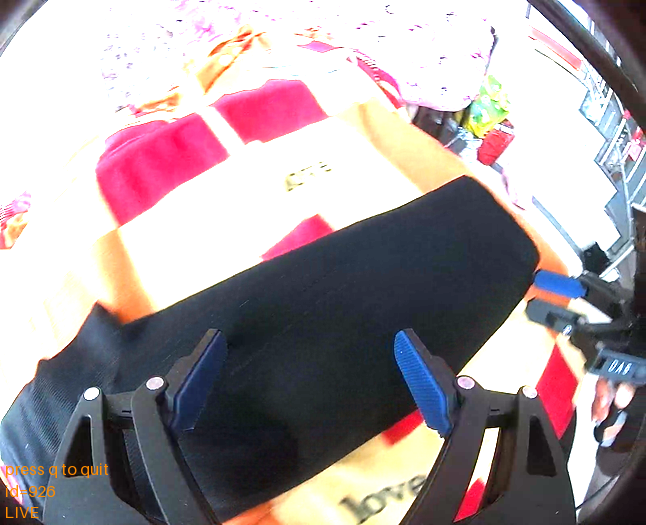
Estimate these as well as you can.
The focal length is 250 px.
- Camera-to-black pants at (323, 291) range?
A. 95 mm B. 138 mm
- B
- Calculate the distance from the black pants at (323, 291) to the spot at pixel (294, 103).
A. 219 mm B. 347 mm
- A
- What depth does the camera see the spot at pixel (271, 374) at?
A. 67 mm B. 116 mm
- B
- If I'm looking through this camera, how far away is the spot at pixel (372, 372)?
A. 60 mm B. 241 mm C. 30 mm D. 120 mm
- D
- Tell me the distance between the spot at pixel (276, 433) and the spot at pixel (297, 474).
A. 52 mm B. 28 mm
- B
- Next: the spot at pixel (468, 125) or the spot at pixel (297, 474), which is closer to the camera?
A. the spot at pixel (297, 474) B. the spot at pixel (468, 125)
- A
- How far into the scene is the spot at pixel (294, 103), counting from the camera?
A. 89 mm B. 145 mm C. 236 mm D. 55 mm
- C
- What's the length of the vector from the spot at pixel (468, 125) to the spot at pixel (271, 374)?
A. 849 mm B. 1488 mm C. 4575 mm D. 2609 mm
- B
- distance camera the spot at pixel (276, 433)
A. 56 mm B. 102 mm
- B
